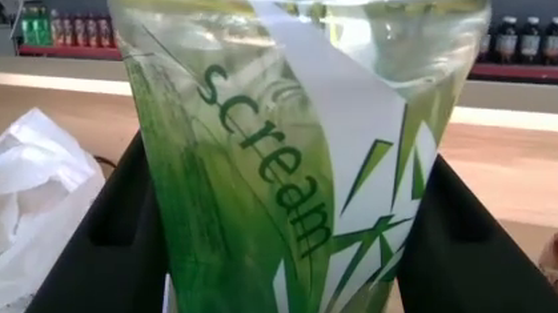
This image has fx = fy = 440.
Depth reading at the surface at (71, 48)? Roughly is fine. -> about 2.1 metres
Please compare the surface at (541, 61) and the surface at (68, 3) and say which is nearer to the camera. -> the surface at (541, 61)
Depth-wise, the surface at (108, 35) or the surface at (75, 212): which comes first? -> the surface at (75, 212)
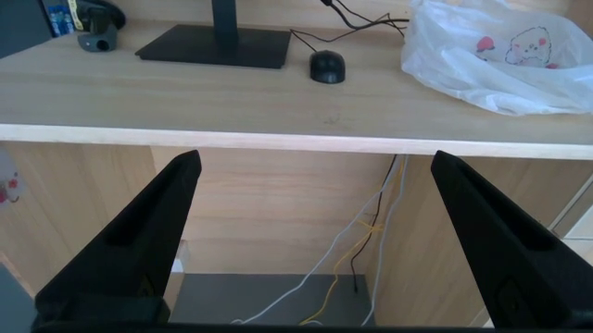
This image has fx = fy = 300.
Depth reading at the surface at (432, 221)? Roughly is fine. -> about 0.7 metres
Please compare the surface at (265, 302) and the surface at (283, 42) and say which is nearer to the camera. -> the surface at (283, 42)
Depth-wise, the surface at (297, 254) or the surface at (75, 291): which comes first? -> the surface at (75, 291)
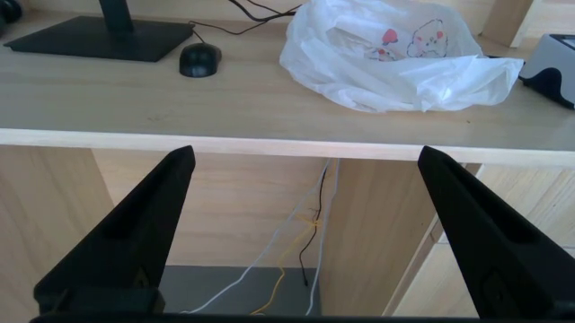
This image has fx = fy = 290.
Depth reading at the surface at (201, 193)? Roughly is fine. -> about 1.0 metres
Please compare the surface at (419, 44) and the surface at (23, 180) and say which is nearer to the camera. -> the surface at (419, 44)
Depth-wise, the surface at (16, 242) or the surface at (388, 102): which comes first? -> the surface at (388, 102)
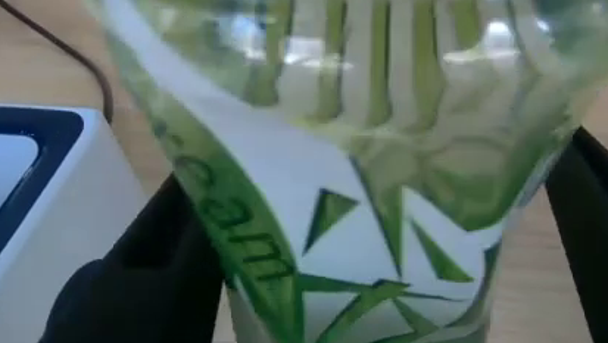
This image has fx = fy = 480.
Depth reading at the surface at (33, 65)? Roughly is fine. -> about 0.3 metres
Please compare the surface at (62, 16) and the surface at (72, 149) and say which is nearer to the camera. -> the surface at (72, 149)
